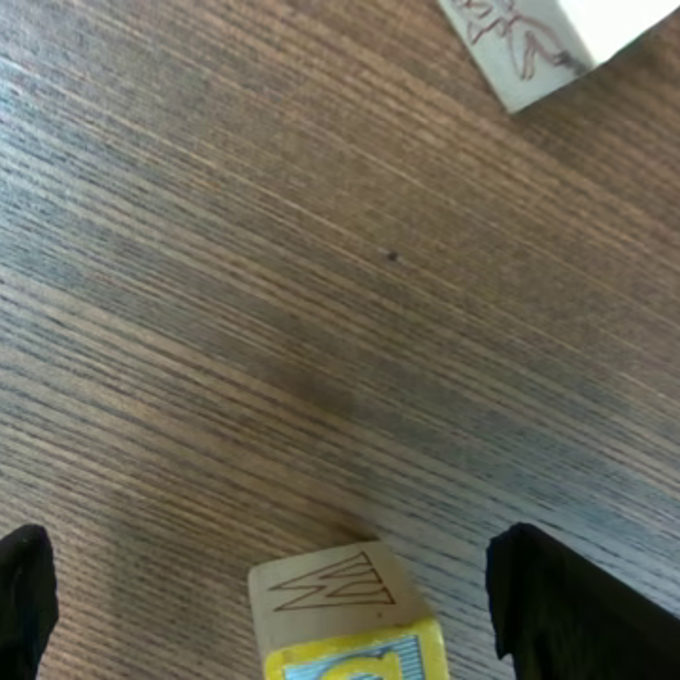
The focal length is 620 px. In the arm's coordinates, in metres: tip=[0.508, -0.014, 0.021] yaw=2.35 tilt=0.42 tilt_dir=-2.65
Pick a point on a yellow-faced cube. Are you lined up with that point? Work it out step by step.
Yellow-faced cube: at (342, 614)
Spot straight below the gripper: (258, 496)
Offset right in the picture ≈ 0.012 m
Offset up in the picture ≈ -0.012 m
Picture right, in the arm's axes = (cos(yaw), sin(yaw)) = (cos(2.35), sin(2.35)) = (-0.703, 0.711)
Picture up, in the arm's axes = (-sin(yaw), cos(yaw)) = (-0.711, -0.703)
Move = offset right × picture right + offset up × picture up = 0.012 × (-0.703, 0.711) + (-0.012) × (-0.711, -0.703) = (0.000, 0.017) m
Goal = tip + move = (0.508, -0.014) + (0.000, 0.017) = (0.508, 0.003) m
Length of the move = √(0.000² + 0.017²) = 0.017 m
Lined up (within 0.02 m)? 0.017 < 0.02, so yes
